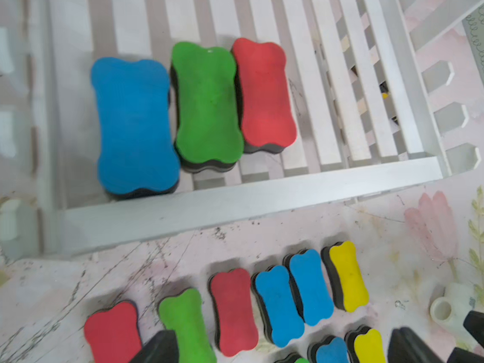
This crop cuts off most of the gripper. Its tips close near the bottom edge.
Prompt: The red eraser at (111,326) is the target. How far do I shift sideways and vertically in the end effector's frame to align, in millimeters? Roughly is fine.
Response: left: 140 / down: 115

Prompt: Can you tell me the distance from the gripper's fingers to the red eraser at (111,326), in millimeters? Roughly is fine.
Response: 205

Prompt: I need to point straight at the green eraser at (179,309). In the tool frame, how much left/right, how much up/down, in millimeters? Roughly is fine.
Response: left: 93 / down: 122

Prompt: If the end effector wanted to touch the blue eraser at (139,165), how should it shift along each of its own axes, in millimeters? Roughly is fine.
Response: left: 73 / up: 30 / forward: 71

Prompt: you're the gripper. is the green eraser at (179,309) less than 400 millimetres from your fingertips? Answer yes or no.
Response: Yes

